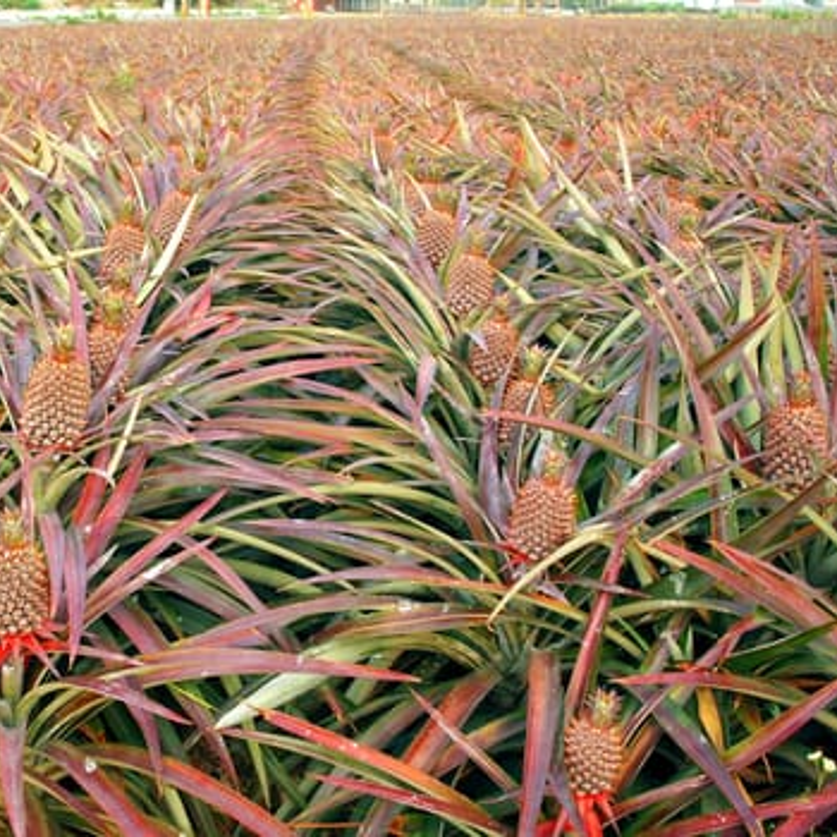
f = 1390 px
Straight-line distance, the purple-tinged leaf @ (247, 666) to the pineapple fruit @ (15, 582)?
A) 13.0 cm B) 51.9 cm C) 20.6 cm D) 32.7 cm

D

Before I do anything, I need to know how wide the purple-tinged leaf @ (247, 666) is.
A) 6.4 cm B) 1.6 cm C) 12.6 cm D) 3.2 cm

D

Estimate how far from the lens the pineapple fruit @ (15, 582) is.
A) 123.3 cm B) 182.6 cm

B

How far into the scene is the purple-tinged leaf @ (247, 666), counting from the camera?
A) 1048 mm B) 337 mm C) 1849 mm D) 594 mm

C

